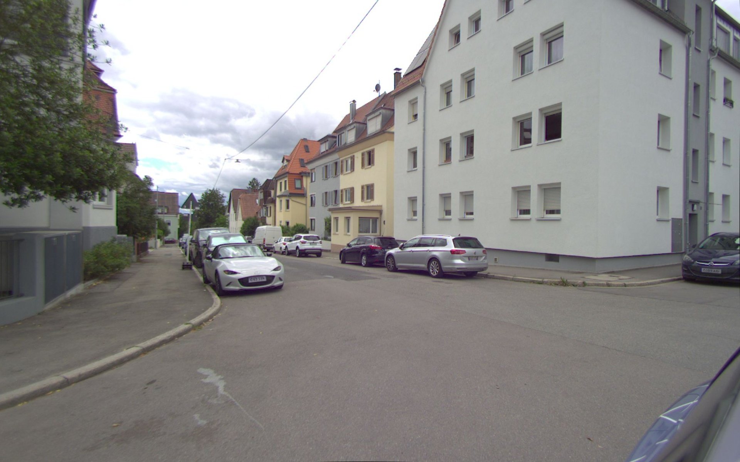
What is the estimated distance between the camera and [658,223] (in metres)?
14.8

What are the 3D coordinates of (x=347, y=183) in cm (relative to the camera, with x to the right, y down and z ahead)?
(-179, -406, 3785)

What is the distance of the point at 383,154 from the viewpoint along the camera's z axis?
31.2 metres

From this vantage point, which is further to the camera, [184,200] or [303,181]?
[303,181]

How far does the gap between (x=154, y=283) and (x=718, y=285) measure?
16.1m

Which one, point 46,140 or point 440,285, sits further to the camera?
point 440,285

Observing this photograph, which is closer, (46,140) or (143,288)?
(46,140)

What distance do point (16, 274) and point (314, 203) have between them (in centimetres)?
4064

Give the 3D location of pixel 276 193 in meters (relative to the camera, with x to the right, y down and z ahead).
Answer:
(-14.68, -5.37, 63.28)

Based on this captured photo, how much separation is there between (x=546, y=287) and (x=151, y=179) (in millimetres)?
21925

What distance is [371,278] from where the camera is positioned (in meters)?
12.2

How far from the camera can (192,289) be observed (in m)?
10.4

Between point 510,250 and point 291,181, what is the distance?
43.7 m

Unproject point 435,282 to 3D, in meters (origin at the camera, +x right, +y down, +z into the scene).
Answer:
(2.12, 1.61, 11.46)

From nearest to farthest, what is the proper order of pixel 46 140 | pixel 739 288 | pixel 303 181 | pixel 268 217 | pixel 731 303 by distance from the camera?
pixel 46 140 < pixel 731 303 < pixel 739 288 < pixel 303 181 < pixel 268 217

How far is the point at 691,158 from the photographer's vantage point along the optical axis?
1611cm

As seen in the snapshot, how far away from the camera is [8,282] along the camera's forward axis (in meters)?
6.56

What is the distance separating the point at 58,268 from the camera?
7463 millimetres

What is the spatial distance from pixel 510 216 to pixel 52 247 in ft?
48.8

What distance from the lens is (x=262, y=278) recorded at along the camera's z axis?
31.8 feet

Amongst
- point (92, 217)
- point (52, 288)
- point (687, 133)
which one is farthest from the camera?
point (687, 133)

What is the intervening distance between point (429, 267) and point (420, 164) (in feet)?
31.9

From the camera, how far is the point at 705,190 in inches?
674
